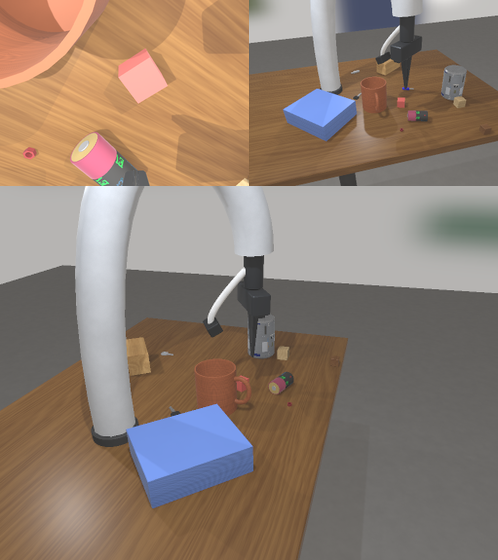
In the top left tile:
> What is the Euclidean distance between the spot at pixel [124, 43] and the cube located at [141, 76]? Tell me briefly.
Around 0.033 meters.
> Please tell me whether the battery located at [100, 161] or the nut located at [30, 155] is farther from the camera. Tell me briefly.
The nut, I'd say.
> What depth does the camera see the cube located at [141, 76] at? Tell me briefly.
Roughly 0.143 meters from the viewpoint.
